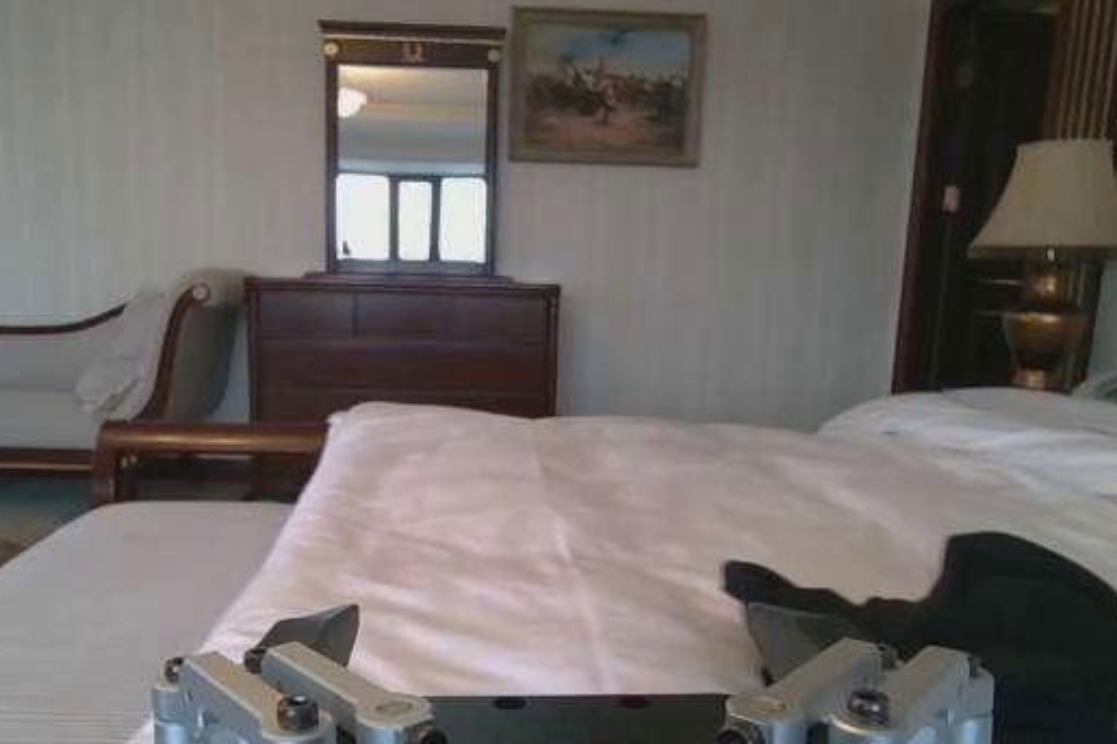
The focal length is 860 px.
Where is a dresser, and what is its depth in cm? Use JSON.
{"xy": [343, 339], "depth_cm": 316.5}
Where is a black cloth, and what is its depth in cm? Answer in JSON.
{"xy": [1053, 632], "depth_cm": 55.4}
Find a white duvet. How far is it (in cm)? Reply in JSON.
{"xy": [517, 556], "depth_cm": 82.9}
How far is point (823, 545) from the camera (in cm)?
90.6
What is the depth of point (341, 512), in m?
1.007
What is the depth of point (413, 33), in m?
3.369
